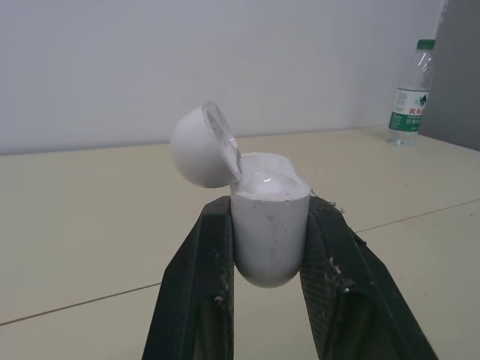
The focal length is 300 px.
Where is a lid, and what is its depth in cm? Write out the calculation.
Location: (205, 153)
Endpoints: (186, 115), (221, 186)
Size in the image = √((221 - 186)² + (186 - 115)²) = 79 px
Real size ≈ 2.0 cm
Distance = focal length · real size / size in the image = 300 · 2.0 / 79 = 7.6 cm
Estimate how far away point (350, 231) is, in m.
0.070
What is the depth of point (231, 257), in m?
0.067
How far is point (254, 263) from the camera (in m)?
0.077
